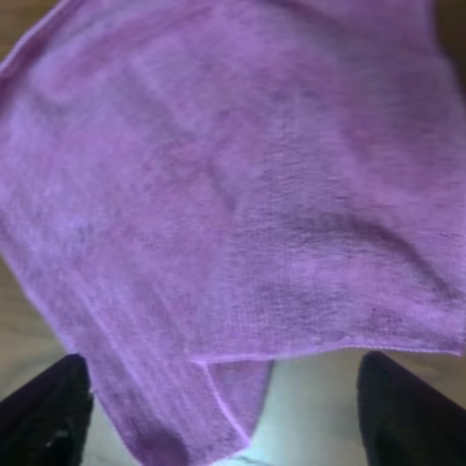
**Could you work out the full three-part move from my fingertips to the purple cloth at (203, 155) in metres? Answer in JSON. Count left and down and forward as positive.**
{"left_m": 0.009, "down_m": -0.012, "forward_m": 0.158}

